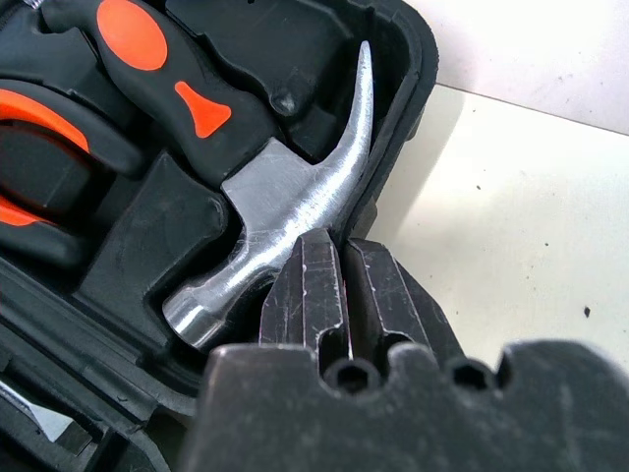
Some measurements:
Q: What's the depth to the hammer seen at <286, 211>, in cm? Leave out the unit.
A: 11.6
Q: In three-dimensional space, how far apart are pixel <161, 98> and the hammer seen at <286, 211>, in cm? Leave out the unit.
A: 5.9
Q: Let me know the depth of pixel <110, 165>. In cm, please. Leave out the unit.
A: 12.9
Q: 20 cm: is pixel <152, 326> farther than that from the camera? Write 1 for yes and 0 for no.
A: 0
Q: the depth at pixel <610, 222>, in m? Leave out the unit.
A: 0.118
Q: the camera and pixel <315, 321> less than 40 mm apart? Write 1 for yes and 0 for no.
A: 0
